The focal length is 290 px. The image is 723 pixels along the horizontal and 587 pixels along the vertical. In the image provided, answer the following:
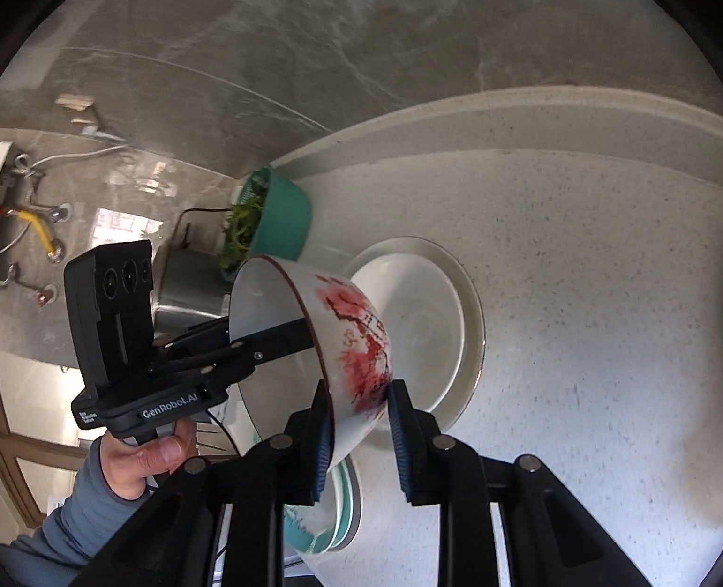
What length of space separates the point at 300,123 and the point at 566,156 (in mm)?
288

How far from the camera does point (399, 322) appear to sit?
0.798 feet

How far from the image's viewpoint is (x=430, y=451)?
2.79 inches

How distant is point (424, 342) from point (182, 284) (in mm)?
391

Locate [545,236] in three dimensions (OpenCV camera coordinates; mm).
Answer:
(129, -43, 170)

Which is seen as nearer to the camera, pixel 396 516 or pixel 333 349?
pixel 333 349

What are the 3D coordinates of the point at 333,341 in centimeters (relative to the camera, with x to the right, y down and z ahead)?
(-1.0, 1.7, 10.2)

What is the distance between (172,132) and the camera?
363mm

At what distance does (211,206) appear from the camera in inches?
23.98

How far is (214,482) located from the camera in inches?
2.23

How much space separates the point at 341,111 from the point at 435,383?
0.276 m

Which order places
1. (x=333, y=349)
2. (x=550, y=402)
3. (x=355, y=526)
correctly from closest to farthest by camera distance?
1. (x=333, y=349)
2. (x=550, y=402)
3. (x=355, y=526)

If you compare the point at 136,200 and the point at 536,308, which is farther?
the point at 136,200

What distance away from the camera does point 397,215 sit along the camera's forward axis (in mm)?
281

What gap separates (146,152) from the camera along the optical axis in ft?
1.534

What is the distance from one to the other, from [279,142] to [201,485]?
0.428 m

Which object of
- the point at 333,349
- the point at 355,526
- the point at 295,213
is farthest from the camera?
the point at 295,213

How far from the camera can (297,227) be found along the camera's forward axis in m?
0.401

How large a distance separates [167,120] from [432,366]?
1.648 feet

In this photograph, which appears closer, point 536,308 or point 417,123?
point 536,308

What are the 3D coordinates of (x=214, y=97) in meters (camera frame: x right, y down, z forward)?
(-0.174, -0.241, 0.253)

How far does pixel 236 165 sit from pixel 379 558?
0.675 m

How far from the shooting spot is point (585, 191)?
5.80 inches
